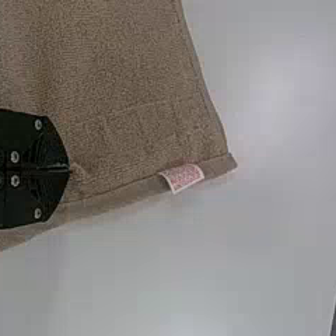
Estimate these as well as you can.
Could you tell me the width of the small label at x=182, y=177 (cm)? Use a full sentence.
To fit around the small label at x=182, y=177, the fingers should spread 1.8 centimeters.
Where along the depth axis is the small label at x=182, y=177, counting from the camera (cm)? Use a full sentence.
The small label at x=182, y=177 has a depth from the camera of 23.7 centimeters.
